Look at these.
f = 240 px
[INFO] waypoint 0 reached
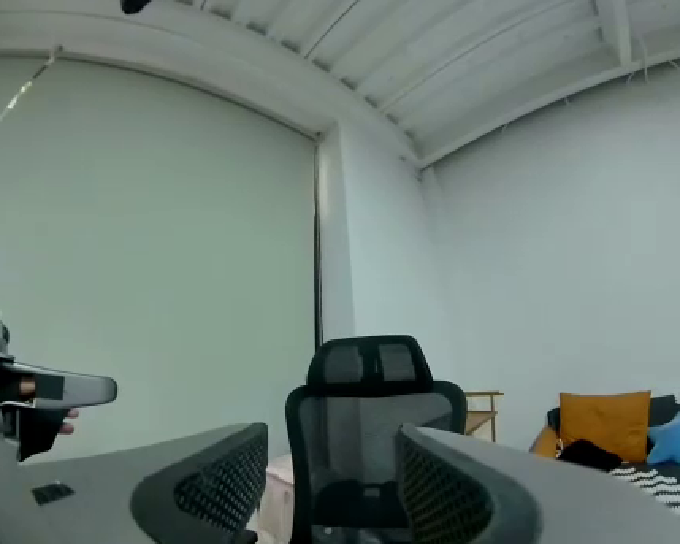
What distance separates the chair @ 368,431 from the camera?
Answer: Roughly 2.0 feet from the viewpoint.
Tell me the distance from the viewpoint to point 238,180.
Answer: The depth is 4.0 feet.
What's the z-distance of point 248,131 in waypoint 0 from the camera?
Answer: Around 4.4 feet.
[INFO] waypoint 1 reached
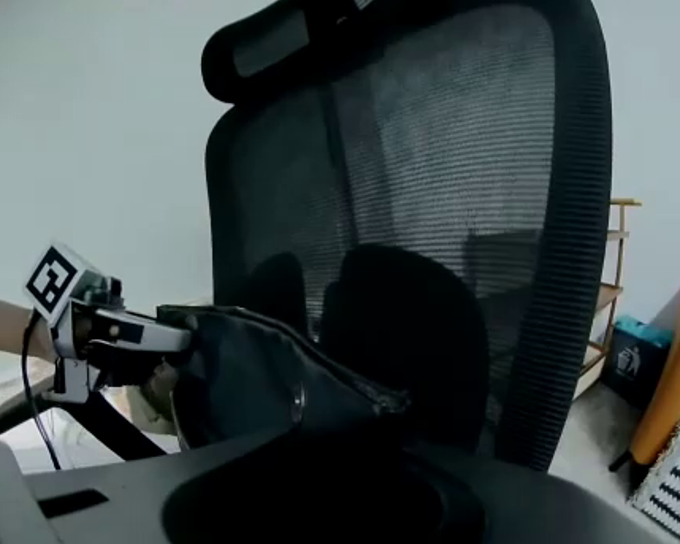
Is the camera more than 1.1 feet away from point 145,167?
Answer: Yes.
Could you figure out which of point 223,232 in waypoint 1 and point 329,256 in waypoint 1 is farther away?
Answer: Looks like point 223,232 in waypoint 1.
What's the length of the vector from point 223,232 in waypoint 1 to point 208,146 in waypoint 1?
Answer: roughly 0.6 feet
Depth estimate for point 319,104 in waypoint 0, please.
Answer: Estimated at 4.9 feet.
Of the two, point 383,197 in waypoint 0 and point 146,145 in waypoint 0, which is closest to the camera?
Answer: I'd say point 146,145 in waypoint 0.
